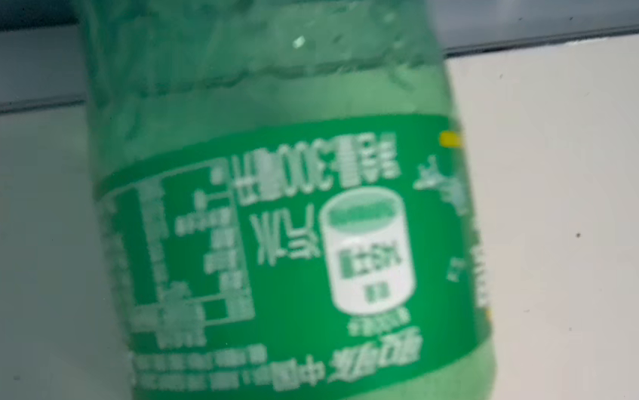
Give the depth of the green bottle near (x=285, y=226) relative to the camera.
(A) 0.029 metres
(B) 0.019 metres
(C) 0.043 metres
(D) 0.064 metres
D
How far back from the lens is the spot at (x=591, y=375)?
(A) 0.095 metres
(B) 0.135 metres
B
Say whether the spot at (x=510, y=382) is located less than 0.2 metres from the camera that shot this.
(A) Yes
(B) No
A
Looking at this photo, what's the depth of the spot at (x=588, y=75)?
(A) 0.171 metres
(B) 0.480 metres
(C) 0.804 metres
(D) 0.286 metres
A
Quick one: depth of the spot at (x=593, y=241)?
(A) 0.081 metres
(B) 0.150 metres
(C) 0.043 metres
B
How far into the scene is the spot at (x=49, y=174), counting from the camera?
(A) 0.254 metres
(B) 0.124 metres
B
